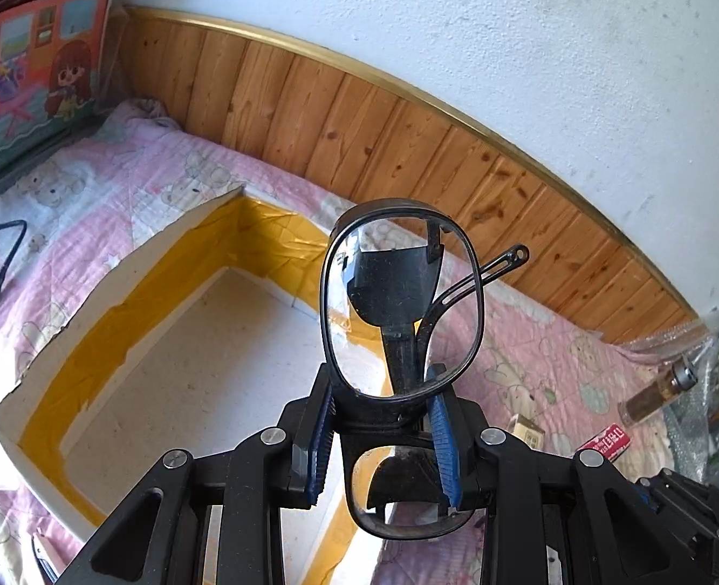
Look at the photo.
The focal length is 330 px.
Which is the more faraway one, the spot at pixel 600,520 or the spot at pixel 255,278?
[a] the spot at pixel 255,278
[b] the spot at pixel 600,520
[a] the spot at pixel 255,278
Tell me the distance from the viewpoint to the spot at pixel 477,559.
[a] 5.0 inches
[b] 2.6 inches
[c] 9.8 inches
[c] 9.8 inches
From the camera, how far is the spot at pixel 232,181?
[a] 19.1 inches
[b] 39.4 inches
[c] 81.3 inches
[d] 9.3 inches
[a] 19.1 inches
The spot at pixel 613,51 closer than 7 inches to the lens?
[a] No
[b] Yes
[a] No
What depth would a depth sensor at the camera report for the white wall at 547,64?
[a] 13.9 inches
[b] 25.3 inches
[c] 83.9 inches
[d] 46.1 inches
[a] 13.9 inches
